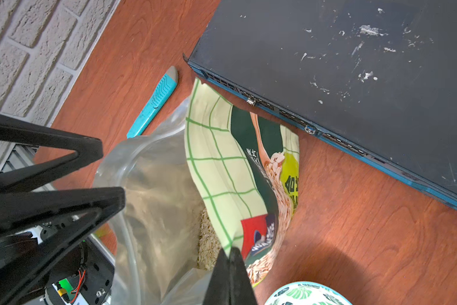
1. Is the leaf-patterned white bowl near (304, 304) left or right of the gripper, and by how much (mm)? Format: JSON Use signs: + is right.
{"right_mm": 96}
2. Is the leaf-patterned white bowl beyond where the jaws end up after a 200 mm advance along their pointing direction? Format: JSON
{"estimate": false}
